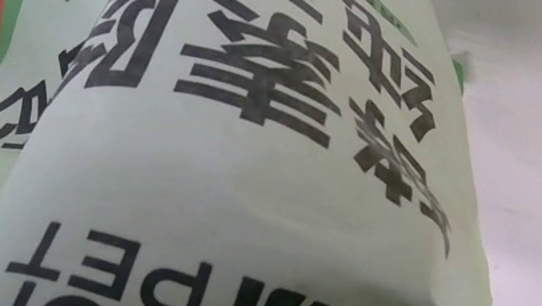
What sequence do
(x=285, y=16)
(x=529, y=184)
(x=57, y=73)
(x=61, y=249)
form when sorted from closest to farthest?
1. (x=61, y=249)
2. (x=285, y=16)
3. (x=57, y=73)
4. (x=529, y=184)

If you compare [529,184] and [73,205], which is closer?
[73,205]

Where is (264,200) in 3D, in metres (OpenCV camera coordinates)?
(-0.001, 0.006, 0.075)

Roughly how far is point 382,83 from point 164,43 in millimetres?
45

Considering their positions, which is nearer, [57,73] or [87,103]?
[87,103]

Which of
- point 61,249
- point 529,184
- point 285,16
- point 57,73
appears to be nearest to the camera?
point 61,249

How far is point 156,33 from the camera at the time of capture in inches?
3.36

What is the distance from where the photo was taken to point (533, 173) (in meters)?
0.27

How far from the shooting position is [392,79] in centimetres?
11.5

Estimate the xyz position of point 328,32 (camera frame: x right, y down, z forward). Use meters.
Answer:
(0.010, -0.021, 0.102)

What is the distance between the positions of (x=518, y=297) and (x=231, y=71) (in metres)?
0.27

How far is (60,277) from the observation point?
0.222ft

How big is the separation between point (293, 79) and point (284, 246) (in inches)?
1.07

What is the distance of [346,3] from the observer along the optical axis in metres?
0.11

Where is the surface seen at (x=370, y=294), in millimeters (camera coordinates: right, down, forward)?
(13, 19, 77)

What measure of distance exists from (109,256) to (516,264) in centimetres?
26.7

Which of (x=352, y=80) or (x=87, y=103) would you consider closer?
(x=87, y=103)

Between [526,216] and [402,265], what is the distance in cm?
22.2

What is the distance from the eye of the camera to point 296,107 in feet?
0.28

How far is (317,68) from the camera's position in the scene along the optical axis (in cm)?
9.3

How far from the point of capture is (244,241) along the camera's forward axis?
72 mm

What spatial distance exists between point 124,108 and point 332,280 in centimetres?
3.6

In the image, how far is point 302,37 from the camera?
0.310 ft
